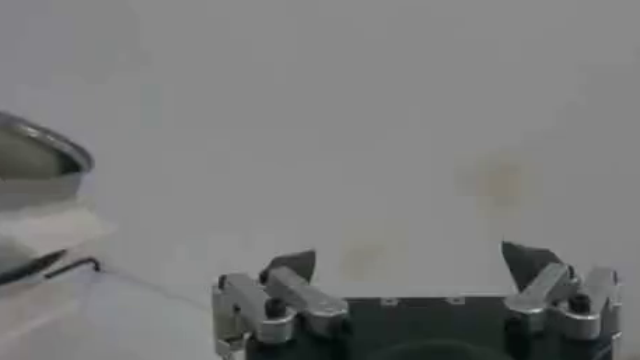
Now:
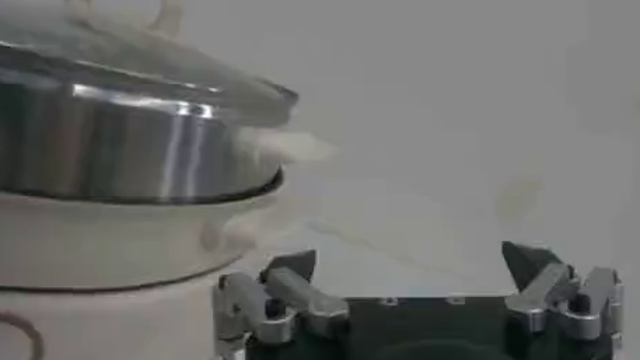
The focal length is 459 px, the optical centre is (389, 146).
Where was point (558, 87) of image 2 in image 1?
[401, 156]
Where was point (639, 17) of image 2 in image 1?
[474, 96]
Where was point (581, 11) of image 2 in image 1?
[424, 86]
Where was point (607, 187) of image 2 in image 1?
[443, 253]
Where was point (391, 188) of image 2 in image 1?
[234, 247]
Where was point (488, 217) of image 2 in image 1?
[331, 280]
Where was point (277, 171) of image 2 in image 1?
[51, 249]
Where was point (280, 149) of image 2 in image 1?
[22, 238]
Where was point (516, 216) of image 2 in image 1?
[358, 279]
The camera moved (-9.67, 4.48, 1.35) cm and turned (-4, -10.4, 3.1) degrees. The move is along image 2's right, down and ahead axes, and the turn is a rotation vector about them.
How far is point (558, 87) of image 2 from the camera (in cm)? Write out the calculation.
Same point in image 1: (401, 156)
Lens distortion: small
With the camera's turn undone = (401, 156) rotated by (4, 10.4, -3.1) degrees = (485, 121)
Parallax in x = 485 - 558 = -73 px
Pixels from centre = 485 - 389 = 96 px
Depth = (focal length × move right - pixels from centre × move ahead) / parallax = (459 × (-9.67) - 96 × 1.35) / (-73) = (-4438.53 - 129.6) / (-73) = -4568.13 / (-73) = 62.6 cm
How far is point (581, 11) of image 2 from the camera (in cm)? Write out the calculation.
Same point in image 1: (424, 86)
Lens distortion: small
With the camera's turn undone = (424, 86) rotated by (4, 10.4, -3.1) degrees = (506, 46)
Parallax in x = 506 - 581 = -75 px
Pixels from centre = 506 - 389 = 117 px
Depth = (focal length × move right - pixels from centre × move ahead) / parallax = (459 × (-9.67) - 117 × 1.35) / (-75) = (-4438.53 - 157.95) / (-75) = -4596.48 / (-75) = 61.3 cm
